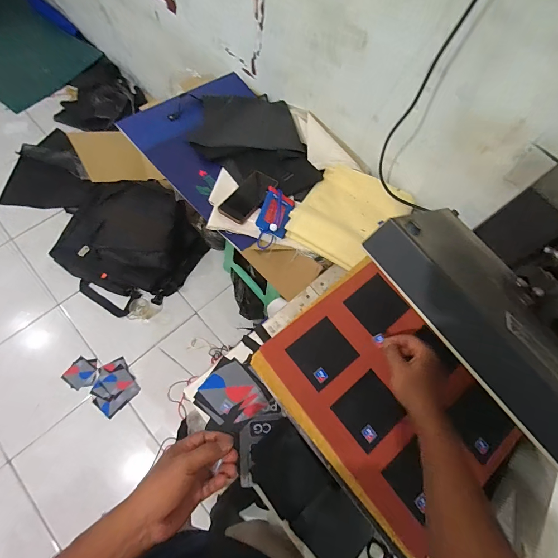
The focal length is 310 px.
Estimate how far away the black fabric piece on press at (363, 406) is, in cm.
51.8
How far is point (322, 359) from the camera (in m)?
0.542
